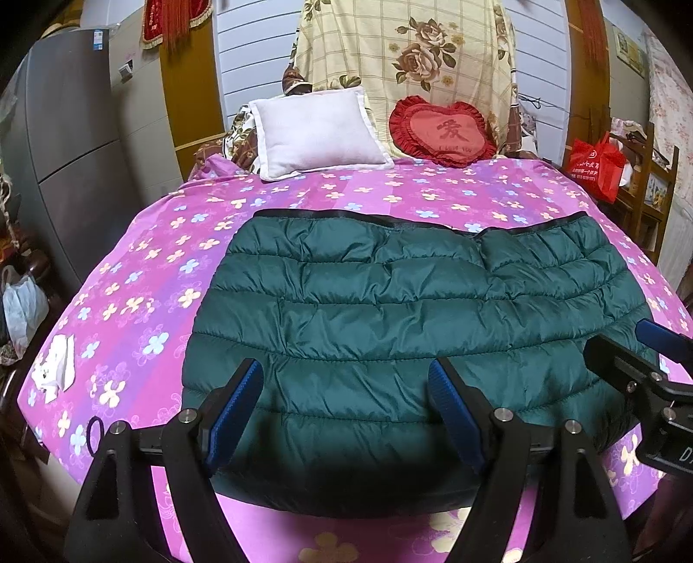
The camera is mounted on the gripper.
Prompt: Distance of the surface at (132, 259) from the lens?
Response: 46 centimeters

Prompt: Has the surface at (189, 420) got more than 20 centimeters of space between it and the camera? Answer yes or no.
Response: no

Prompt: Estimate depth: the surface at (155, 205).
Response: 58 centimeters

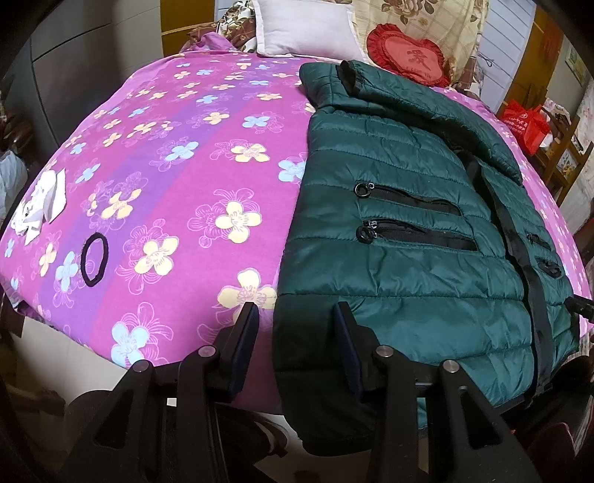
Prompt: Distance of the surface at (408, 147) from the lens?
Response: 22 centimeters

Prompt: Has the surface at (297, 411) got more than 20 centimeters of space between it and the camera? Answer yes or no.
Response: no

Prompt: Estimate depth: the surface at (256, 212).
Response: 19 centimeters

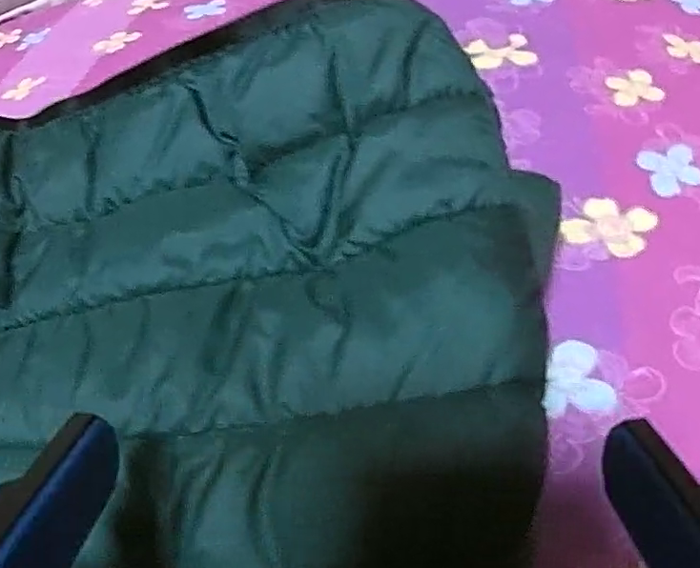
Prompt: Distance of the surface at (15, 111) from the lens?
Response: 40 centimeters

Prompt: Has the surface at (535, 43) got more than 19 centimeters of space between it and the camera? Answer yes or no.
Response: yes

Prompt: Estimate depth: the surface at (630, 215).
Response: 25 centimeters

